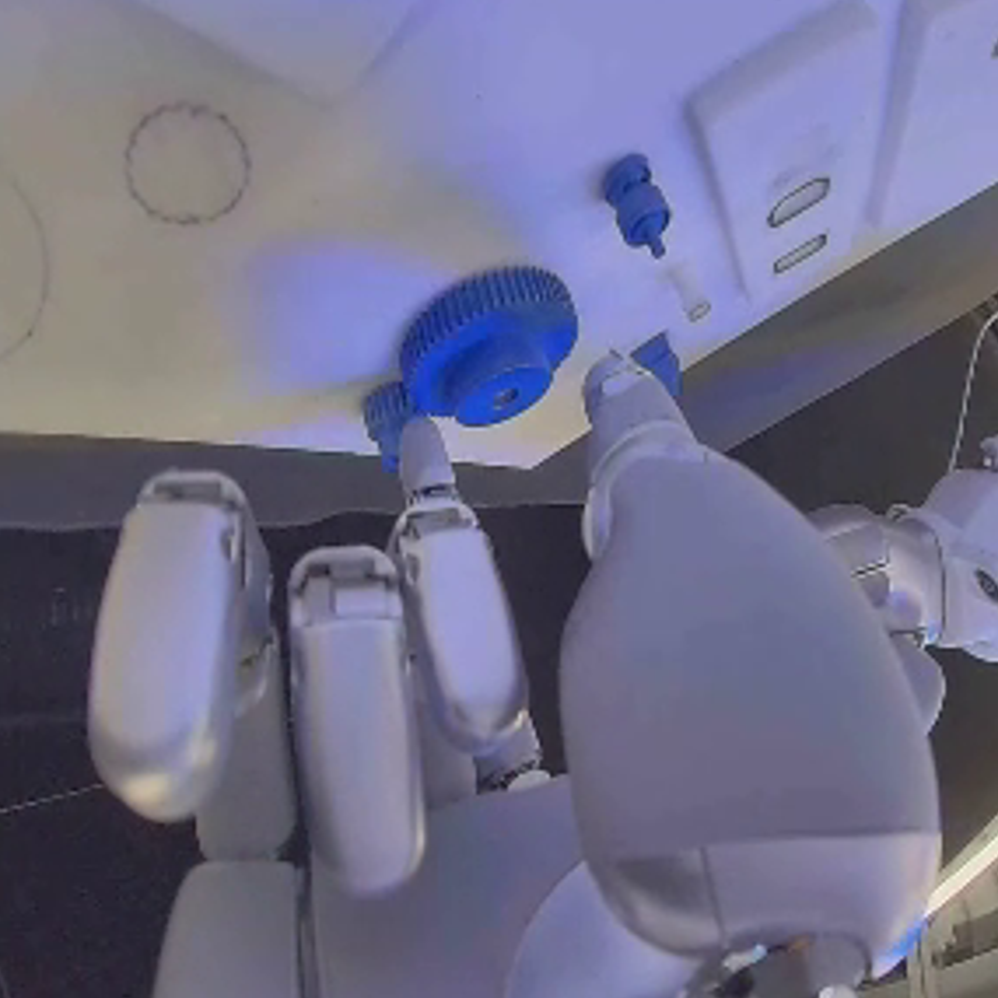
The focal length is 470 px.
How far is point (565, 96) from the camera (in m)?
0.086
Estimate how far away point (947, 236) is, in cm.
21.6
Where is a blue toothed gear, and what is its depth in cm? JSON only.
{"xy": [481, 351], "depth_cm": 13.8}
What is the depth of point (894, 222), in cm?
17.8
